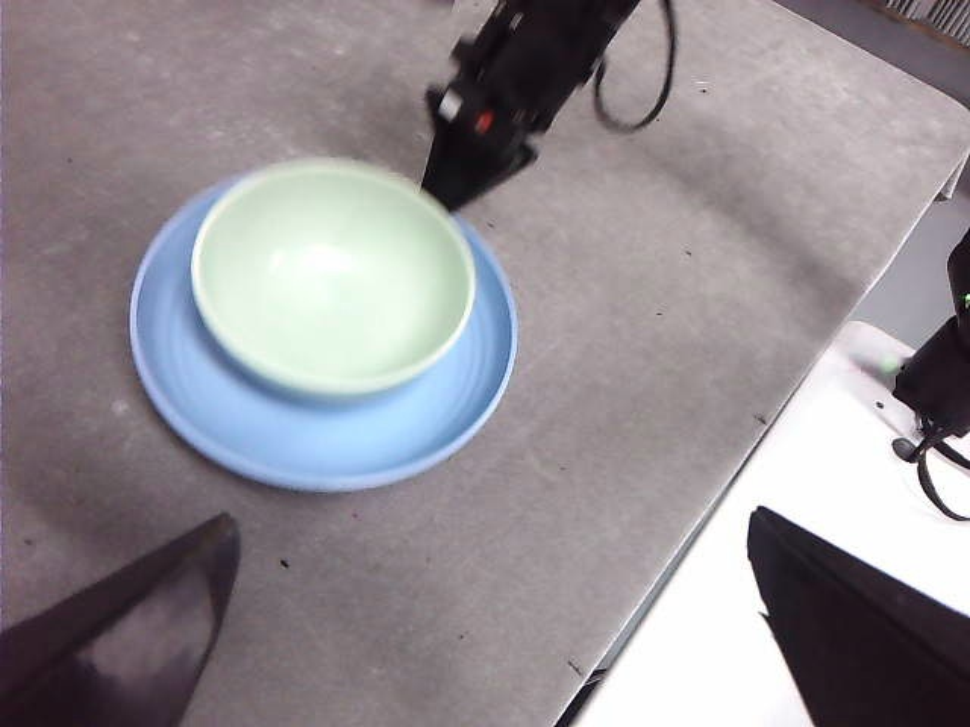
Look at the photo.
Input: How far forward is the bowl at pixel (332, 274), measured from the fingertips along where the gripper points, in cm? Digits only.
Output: 33.2
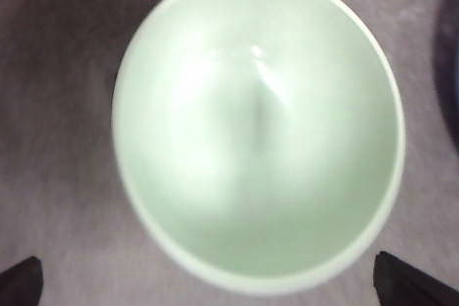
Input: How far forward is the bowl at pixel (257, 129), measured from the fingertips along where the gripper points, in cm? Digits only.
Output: 13.6
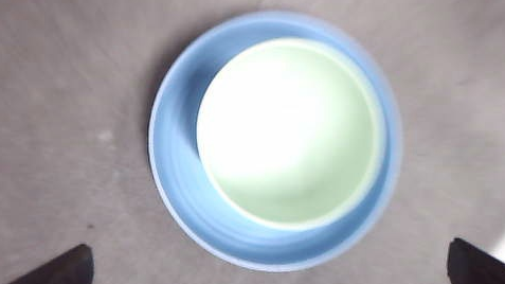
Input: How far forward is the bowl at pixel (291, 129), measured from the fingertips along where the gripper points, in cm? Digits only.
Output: 27.2
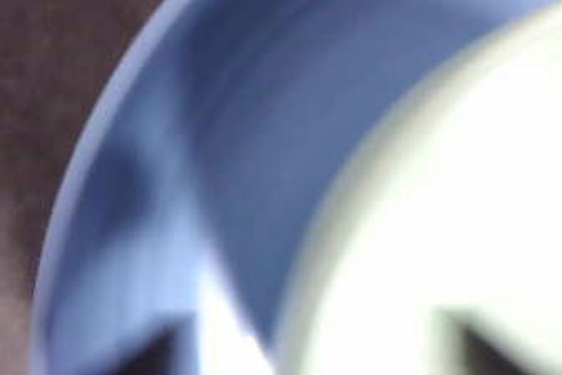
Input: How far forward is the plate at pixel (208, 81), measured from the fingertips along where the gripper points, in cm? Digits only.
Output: 2.9
